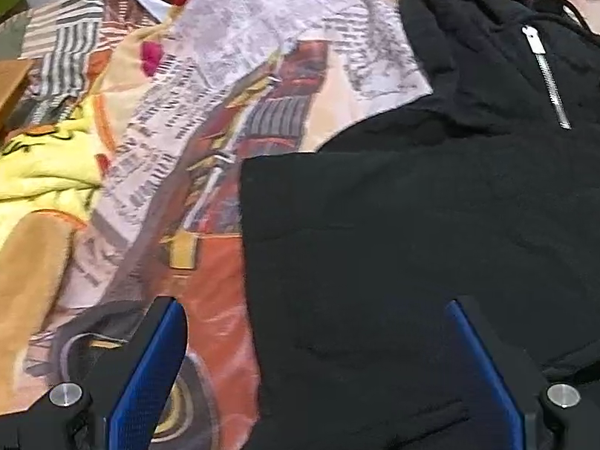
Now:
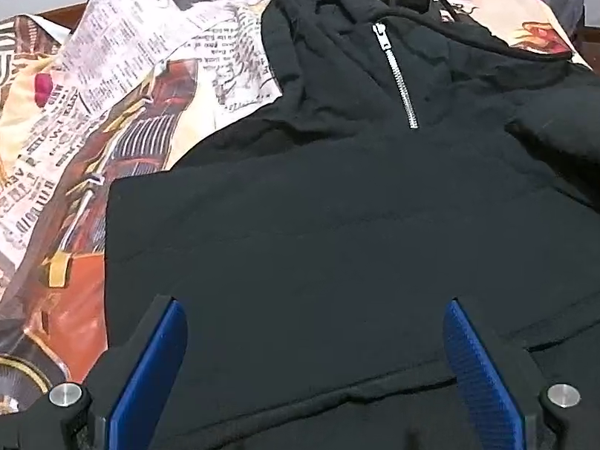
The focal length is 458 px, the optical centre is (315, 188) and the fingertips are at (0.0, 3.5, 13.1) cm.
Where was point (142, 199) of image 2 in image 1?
[282, 180]
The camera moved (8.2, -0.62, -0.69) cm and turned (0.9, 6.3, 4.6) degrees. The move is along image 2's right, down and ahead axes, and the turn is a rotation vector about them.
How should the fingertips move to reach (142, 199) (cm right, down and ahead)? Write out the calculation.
Same point in image 1: (282, 180)
Lens distortion: too large to triangulate
Depth by eye ≈ 35.3 cm
Right of the camera ≈ -14.0 cm
Down from the camera ≈ 0.9 cm
Offset = (right, down, depth) − fingertips = (-14.0, 0.9, 35.3) − (0.0, 3.5, 13.1) = (-14.0, -2.6, 22.2) cm
Is that point where the fingertips would close? no
